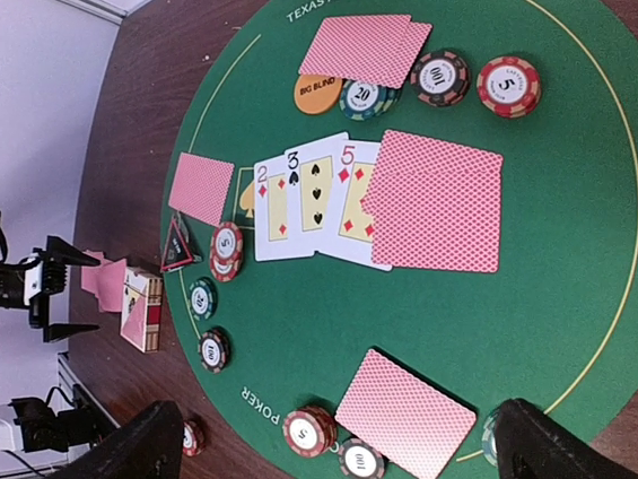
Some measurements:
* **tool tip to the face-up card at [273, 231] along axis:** 22.9 cm
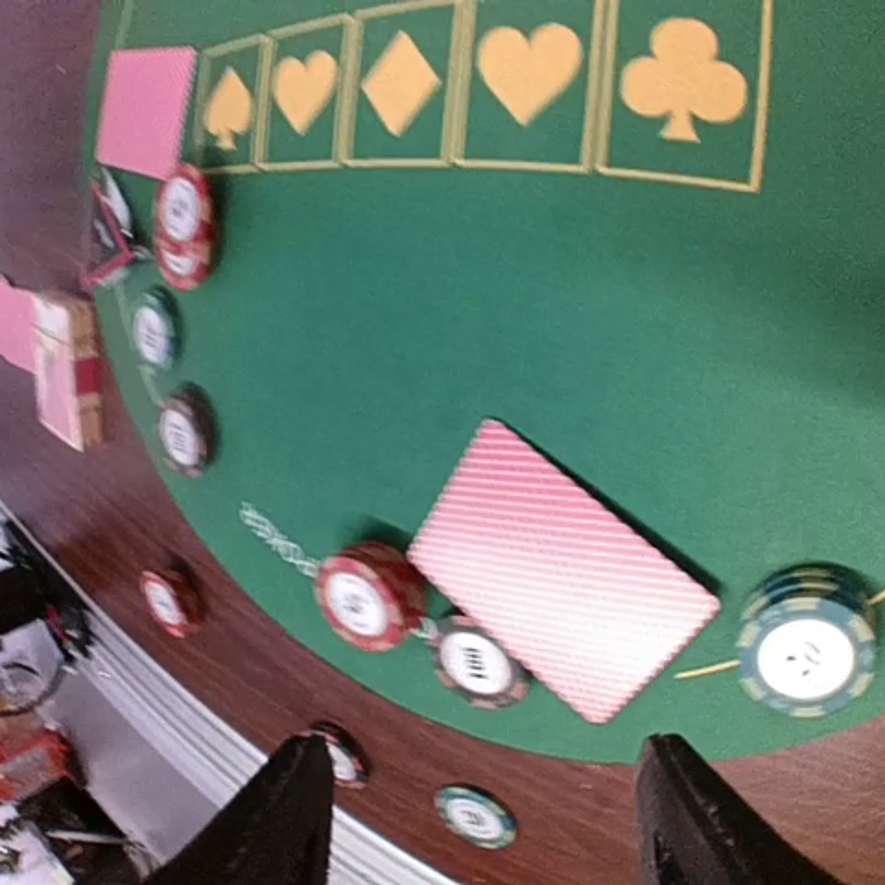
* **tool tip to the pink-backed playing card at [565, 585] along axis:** 9.2 cm
